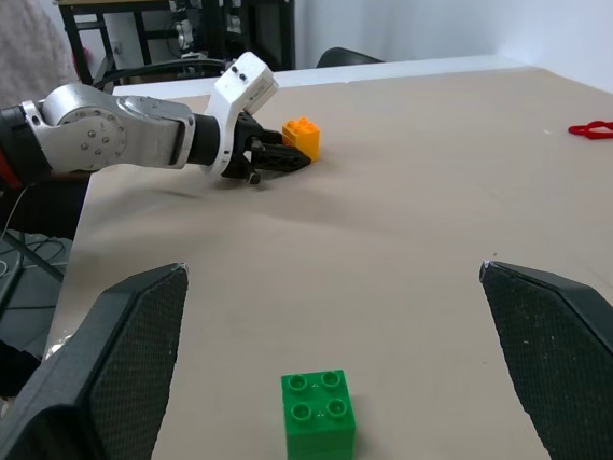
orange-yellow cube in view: Y.
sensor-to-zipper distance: No zipper in this image.
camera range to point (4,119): 302mm.
